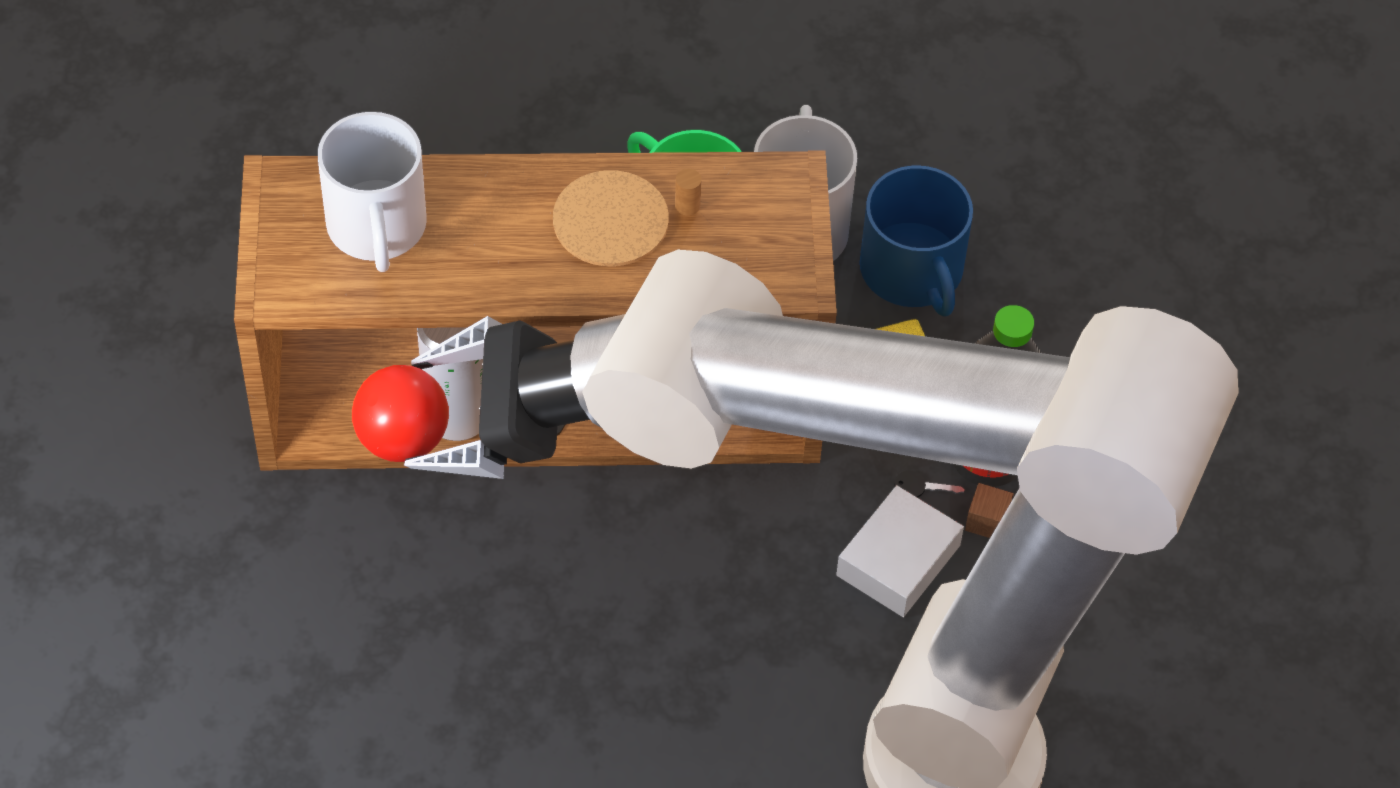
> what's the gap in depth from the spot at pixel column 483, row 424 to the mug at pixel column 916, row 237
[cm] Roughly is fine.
42 cm
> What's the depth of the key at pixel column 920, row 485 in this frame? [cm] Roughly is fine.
250 cm
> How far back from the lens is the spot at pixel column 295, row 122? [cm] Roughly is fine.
270 cm
